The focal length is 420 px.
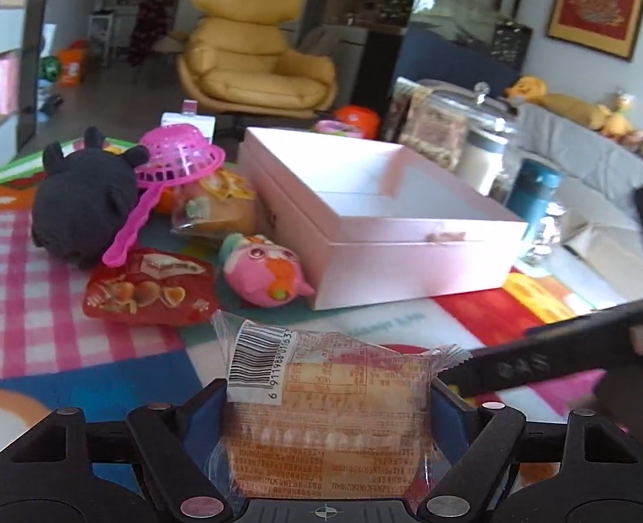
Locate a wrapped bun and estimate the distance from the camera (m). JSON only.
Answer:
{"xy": [217, 212], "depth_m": 0.286}

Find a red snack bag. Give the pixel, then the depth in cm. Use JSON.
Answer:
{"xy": [144, 295], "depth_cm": 22.3}

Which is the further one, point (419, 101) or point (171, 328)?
point (419, 101)

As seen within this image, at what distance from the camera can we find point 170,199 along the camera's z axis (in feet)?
1.018

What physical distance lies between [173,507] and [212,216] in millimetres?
242

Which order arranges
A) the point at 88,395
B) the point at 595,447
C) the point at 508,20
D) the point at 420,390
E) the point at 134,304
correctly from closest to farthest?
the point at 595,447, the point at 420,390, the point at 88,395, the point at 134,304, the point at 508,20

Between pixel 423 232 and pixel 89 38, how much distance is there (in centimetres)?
544.0

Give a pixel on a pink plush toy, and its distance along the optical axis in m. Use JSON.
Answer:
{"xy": [262, 267], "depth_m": 0.242}

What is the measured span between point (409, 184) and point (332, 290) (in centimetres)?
24.5

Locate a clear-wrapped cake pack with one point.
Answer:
[317, 429]

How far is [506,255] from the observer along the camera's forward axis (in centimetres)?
34.7

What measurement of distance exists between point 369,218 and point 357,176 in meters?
0.227

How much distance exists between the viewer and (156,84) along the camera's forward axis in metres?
3.388

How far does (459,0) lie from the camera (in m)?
2.087

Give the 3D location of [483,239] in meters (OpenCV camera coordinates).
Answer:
(0.130, -0.018, 0.320)

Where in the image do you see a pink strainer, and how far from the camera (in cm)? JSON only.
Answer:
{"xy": [181, 152], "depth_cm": 29.4}

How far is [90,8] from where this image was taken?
12.113ft

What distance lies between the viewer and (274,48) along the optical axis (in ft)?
7.033

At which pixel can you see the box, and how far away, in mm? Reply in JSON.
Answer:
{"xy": [406, 262], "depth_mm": 291}

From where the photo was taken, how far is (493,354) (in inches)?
6.74

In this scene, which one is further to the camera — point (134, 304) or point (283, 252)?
point (283, 252)

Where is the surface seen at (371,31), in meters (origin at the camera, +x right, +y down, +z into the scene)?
(0.307, -1.435, 2.316)

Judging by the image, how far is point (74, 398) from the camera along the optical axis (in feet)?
0.547
